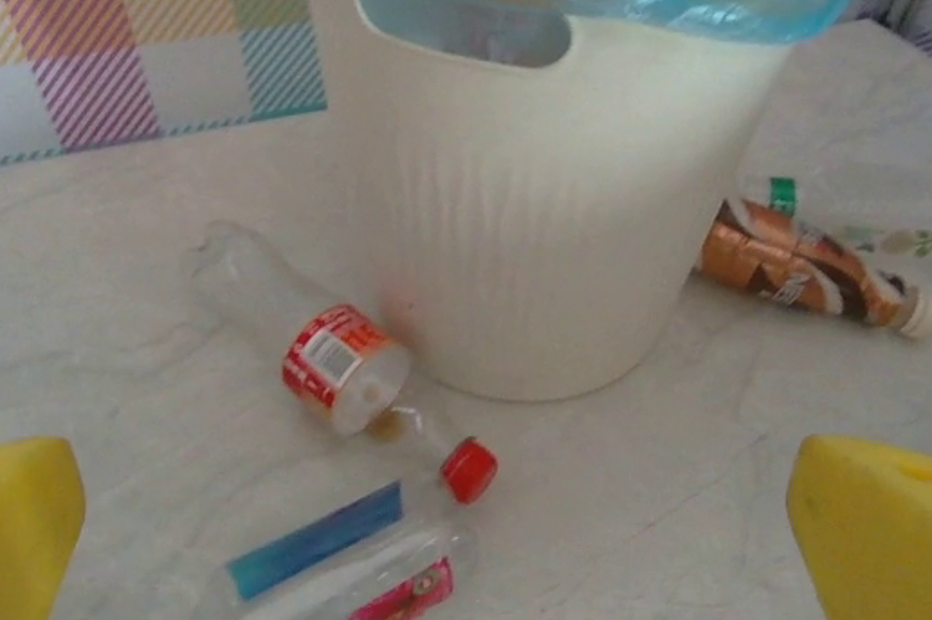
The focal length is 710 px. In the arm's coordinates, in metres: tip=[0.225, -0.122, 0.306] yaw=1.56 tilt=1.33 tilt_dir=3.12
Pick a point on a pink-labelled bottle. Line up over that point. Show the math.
Pink-labelled bottle: at (350, 575)
Where the gripper would land: below the image
Offset right in the image ≈ -0.031 m
Offset up in the image ≈ 0.091 m
Image right, in the arm's axes = (cos(yaw), sin(yaw)) = (cos(1.56), sin(1.56)) = (0.011, 1.000)
Image up, in the arm's axes = (-sin(yaw), cos(yaw)) = (-1.000, 0.011)
Move = offset right × image right + offset up × image up = -0.031 × (0.011, 1.000) + 0.091 × (-1.000, 0.011) = (-0.091, -0.030) m
New position = tip + move = (0.225, -0.122) + (-0.091, -0.030) = (0.134, -0.152) m
Length of the move = √((-0.091)² + (-0.030)²) = 0.096 m
Lined up to begin with (within 0.02 m)? 0.096 ≥ 0.02, so no
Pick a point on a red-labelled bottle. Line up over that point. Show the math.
Red-labelled bottle: at (336, 359)
Where the gripper would land: below the image
Offset right in the image ≈ -0.046 m
Offset up in the image ≈ 0.198 m
Image right, in the arm's axes = (cos(yaw), sin(yaw)) = (cos(1.56), sin(1.56)) = (0.011, 1.000)
Image up, in the arm's axes = (-sin(yaw), cos(yaw)) = (-1.000, 0.011)
Move = offset right × image right + offset up × image up = -0.046 × (0.011, 1.000) + 0.198 × (-1.000, 0.011) = (-0.199, -0.044) m
New position = tip + move = (0.225, -0.122) + (-0.199, -0.044) = (0.026, -0.166) m
Length of the move = √((-0.199)² + (-0.044)²) = 0.204 m
Lined up to begin with (within 0.02 m)? 0.204 ≥ 0.02, so no
